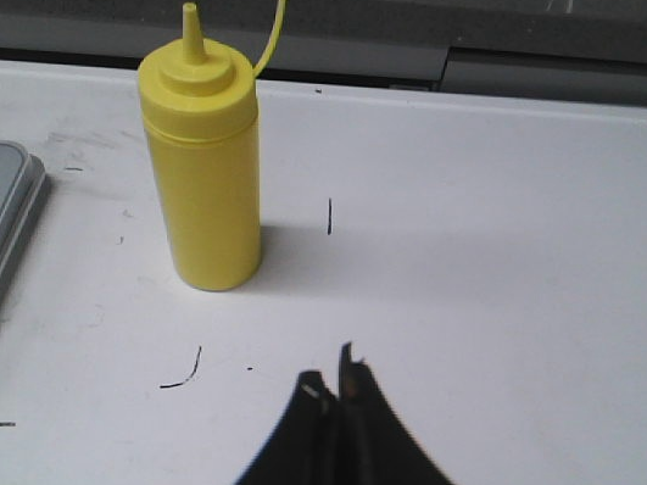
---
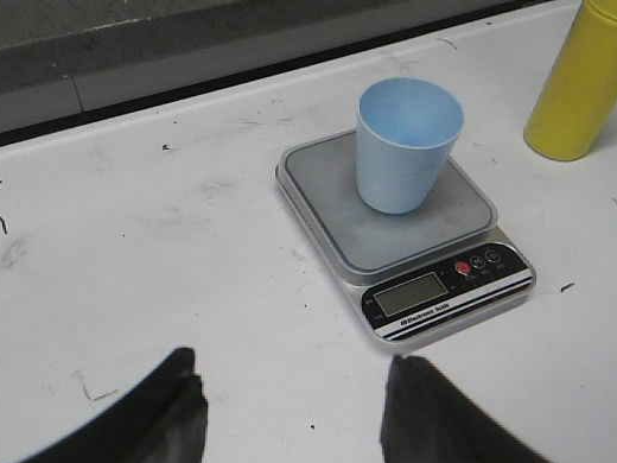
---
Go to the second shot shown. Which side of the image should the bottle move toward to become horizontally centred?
left
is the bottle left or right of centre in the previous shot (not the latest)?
left
